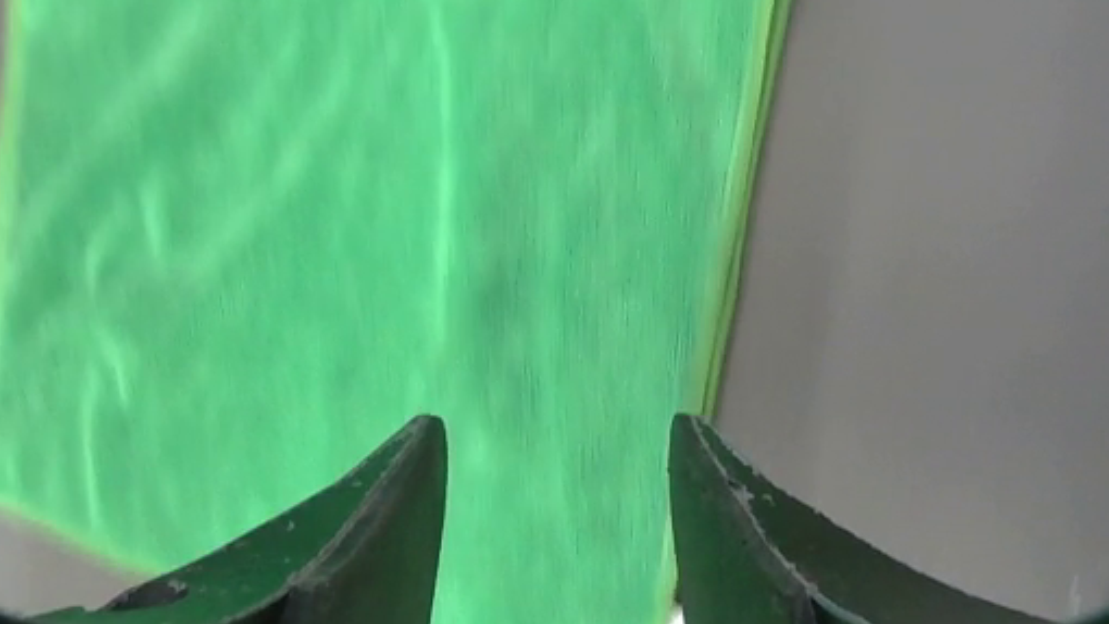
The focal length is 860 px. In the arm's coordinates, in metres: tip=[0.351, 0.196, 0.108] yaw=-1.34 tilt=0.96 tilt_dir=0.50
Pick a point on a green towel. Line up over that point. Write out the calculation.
Green towel: pixel (388, 81)
Going straight down, the gripper lands at: (679, 405)
Error right in the picture ≈ -0.090 m
Error up in the picture ≈ 0.098 m
Picture right, in the arm's axes = (cos(yaw), sin(yaw)) = (cos(-1.34), sin(-1.34)) = (0.229, -0.973)
Picture up, in the arm's axes = (-sin(yaw), cos(yaw)) = (0.973, 0.229)
Move = error right × picture right + error up × picture up = -0.090 × (0.229, -0.973) + 0.098 × (0.973, 0.229) = (0.075, 0.110) m
Target = tip + move = (0.351, 0.196) + (0.075, 0.110) = (0.426, 0.306) m
Length of the move = √(0.075² + 0.110²) = 0.133 m
Lined up before moving (within 0.02 m)? 0.133 ≥ 0.02, so no
